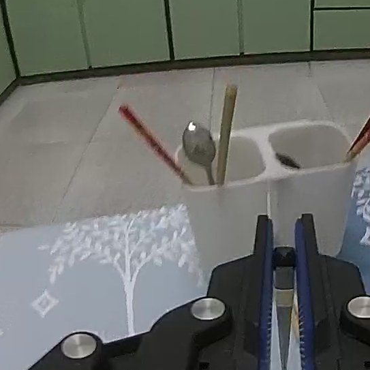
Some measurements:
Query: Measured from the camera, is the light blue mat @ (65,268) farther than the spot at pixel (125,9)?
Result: No
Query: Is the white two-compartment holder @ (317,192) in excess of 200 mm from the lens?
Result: Yes
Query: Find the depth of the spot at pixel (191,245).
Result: 44.1 cm
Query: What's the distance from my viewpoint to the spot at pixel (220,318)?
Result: 7.9 cm
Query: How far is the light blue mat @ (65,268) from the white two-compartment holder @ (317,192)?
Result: 27.4 cm
